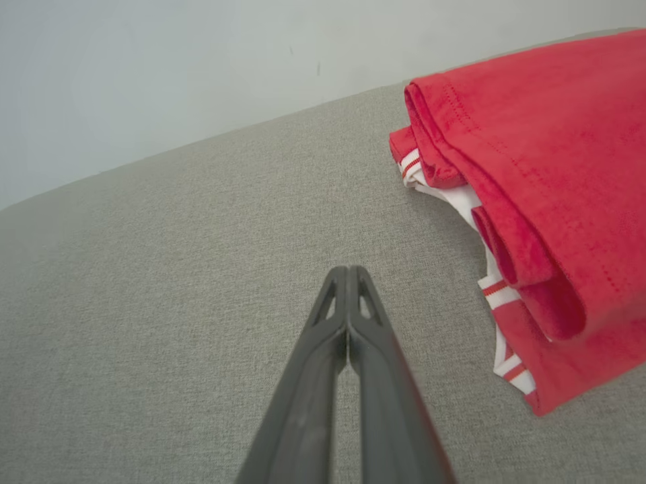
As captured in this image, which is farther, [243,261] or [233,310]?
[243,261]

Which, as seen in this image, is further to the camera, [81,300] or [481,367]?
[81,300]

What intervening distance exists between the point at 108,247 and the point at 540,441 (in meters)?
0.339

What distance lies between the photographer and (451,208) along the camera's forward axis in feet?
0.674

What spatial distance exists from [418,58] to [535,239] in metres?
0.490

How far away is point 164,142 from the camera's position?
25.22 inches

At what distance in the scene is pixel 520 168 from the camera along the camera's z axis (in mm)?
127

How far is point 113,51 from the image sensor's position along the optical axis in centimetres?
53.5

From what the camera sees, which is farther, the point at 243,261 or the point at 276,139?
the point at 276,139

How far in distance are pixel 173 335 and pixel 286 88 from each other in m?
0.462

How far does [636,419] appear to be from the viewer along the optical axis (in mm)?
116

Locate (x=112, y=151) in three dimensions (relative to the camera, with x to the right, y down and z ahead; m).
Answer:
(-0.400, -0.173, 0.663)

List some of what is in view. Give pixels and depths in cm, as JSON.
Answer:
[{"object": "cloth", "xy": [601, 167], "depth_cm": 11.7}]

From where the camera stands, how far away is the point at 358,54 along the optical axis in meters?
0.507

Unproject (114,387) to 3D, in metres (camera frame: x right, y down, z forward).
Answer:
(-0.126, 0.088, 0.210)

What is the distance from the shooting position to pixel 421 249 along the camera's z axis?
0.632 ft

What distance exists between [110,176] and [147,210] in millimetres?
165

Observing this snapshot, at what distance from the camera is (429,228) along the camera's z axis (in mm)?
200
